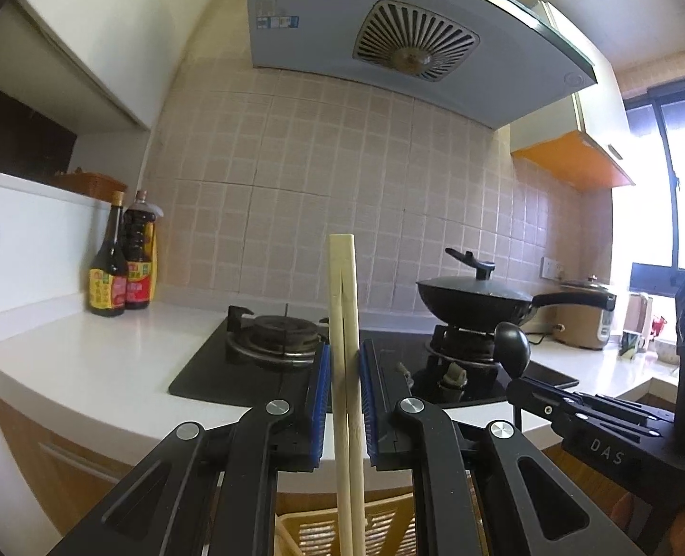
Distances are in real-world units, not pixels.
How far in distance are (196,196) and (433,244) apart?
2.368 feet

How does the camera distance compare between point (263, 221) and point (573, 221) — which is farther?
point (573, 221)

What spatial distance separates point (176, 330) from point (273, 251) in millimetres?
355

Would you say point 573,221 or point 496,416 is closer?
point 496,416

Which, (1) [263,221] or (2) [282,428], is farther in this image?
(1) [263,221]

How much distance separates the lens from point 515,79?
1.920ft

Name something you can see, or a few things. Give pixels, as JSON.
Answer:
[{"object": "yellow slatted basket", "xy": [385, 534]}]

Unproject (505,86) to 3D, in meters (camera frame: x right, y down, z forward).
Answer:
(0.486, -0.576, 0.633)

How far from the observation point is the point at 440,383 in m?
0.426

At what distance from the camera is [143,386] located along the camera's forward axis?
0.909ft

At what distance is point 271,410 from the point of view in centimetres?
7.5

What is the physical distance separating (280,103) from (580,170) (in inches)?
45.38

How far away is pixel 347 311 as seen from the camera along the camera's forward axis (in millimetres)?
127

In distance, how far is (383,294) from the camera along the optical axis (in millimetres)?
857

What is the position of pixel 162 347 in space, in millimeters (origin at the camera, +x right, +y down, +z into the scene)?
(-298, 115, 407)

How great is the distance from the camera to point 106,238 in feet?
1.567

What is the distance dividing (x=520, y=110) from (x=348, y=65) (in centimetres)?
58.0

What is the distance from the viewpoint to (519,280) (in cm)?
96.4
